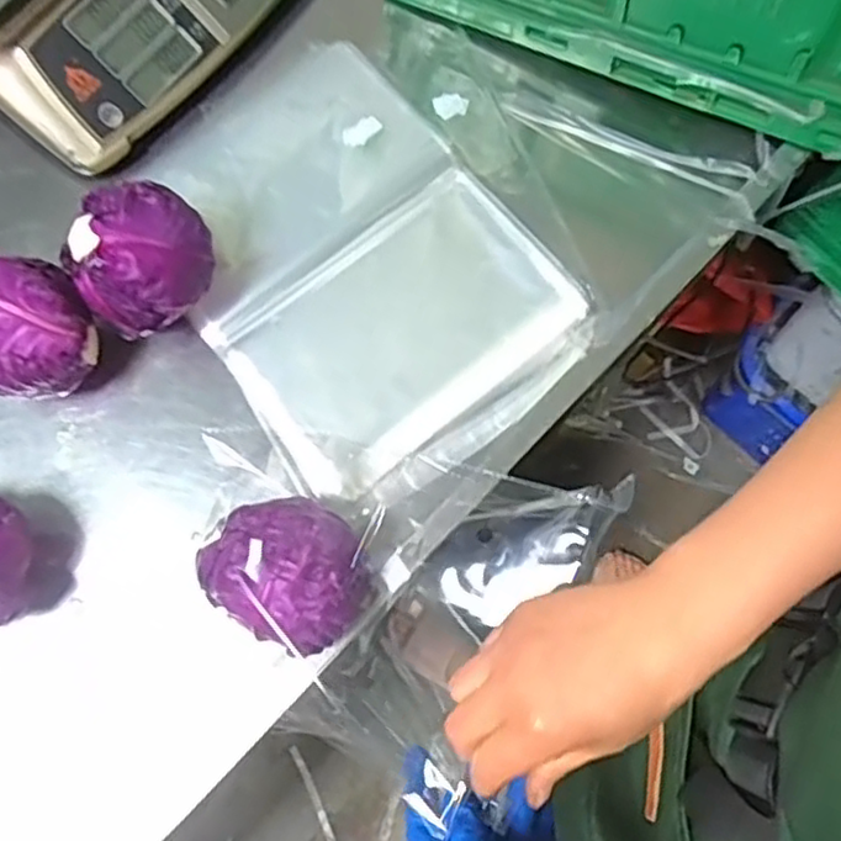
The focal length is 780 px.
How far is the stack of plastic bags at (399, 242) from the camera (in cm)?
65.0
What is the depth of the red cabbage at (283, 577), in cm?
54.7
